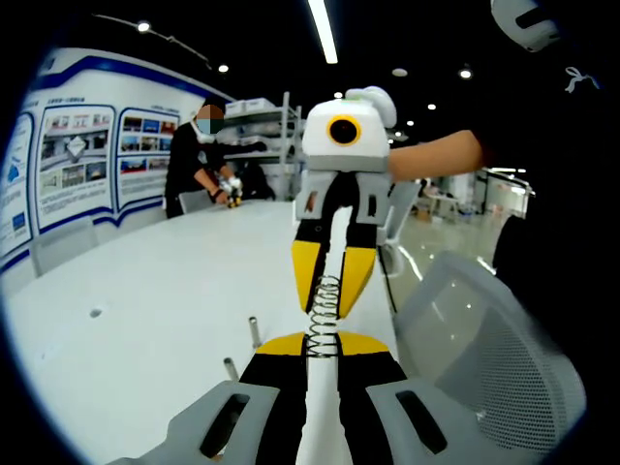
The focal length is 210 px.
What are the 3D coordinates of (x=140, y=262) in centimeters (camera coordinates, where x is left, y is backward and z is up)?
(56.6, -48.6, -8.1)

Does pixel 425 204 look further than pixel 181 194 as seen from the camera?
Yes

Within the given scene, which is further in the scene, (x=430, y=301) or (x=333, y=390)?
(x=430, y=301)

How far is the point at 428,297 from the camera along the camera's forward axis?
0.983 ft

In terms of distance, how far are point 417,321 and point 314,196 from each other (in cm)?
28.1

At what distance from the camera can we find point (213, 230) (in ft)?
2.82

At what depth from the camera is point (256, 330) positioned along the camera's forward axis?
26.1 centimetres

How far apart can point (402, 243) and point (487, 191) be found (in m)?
3.90

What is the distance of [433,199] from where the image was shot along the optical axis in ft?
14.80

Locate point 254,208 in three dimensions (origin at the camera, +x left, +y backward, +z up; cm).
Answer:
(42.8, -139.7, 20.1)

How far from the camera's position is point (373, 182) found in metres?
0.17

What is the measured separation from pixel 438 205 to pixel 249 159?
4554mm

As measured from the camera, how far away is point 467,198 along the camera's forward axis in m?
4.38

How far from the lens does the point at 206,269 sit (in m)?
0.50

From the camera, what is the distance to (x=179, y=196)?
119.1 centimetres

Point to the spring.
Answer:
(320, 312)

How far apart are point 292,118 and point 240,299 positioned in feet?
8.87

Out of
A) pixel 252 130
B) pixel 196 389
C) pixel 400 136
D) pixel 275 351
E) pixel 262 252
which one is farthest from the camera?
pixel 400 136
